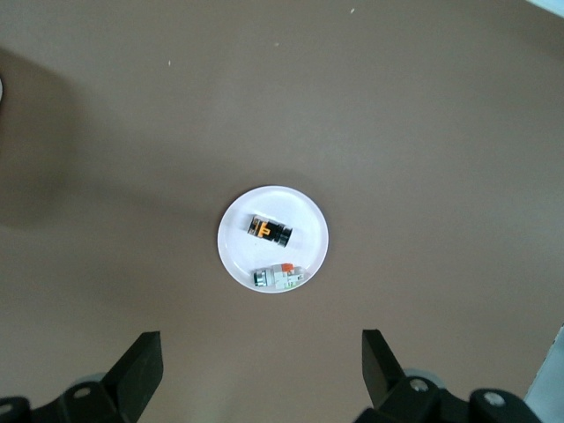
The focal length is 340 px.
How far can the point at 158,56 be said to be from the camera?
0.522 metres

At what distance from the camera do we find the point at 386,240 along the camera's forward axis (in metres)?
0.602

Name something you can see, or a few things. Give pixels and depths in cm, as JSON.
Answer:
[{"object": "white plate", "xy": [309, 220], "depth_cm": 58.3}, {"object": "switch", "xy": [269, 230], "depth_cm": 54.5}]

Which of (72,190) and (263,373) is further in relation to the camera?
(263,373)

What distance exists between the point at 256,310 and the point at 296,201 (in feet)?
0.686

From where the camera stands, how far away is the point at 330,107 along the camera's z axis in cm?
55.4

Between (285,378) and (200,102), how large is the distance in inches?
20.21

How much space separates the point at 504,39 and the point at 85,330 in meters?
0.863

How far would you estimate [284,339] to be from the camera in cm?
62.3

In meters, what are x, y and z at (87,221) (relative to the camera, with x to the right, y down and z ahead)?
(-0.324, 0.014, 0.559)

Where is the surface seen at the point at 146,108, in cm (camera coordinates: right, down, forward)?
(-21.6, -16.4, 53.4)

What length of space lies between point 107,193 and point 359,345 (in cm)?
51.9

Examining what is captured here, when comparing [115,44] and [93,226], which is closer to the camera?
[115,44]

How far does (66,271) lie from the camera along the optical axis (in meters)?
0.571

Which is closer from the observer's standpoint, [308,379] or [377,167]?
[377,167]

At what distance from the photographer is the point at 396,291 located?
0.621 m

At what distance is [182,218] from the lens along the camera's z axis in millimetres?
570

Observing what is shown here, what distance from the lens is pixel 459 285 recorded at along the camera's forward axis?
24.74 inches
